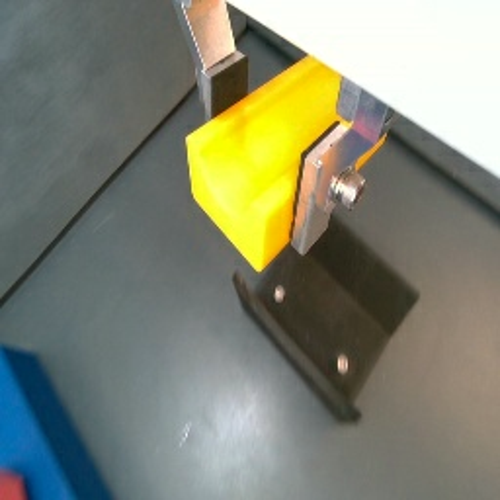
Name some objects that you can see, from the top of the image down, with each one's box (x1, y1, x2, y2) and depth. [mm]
black metal bracket: [232, 217, 418, 422], 296 mm
blue box: [0, 348, 111, 500], 250 mm

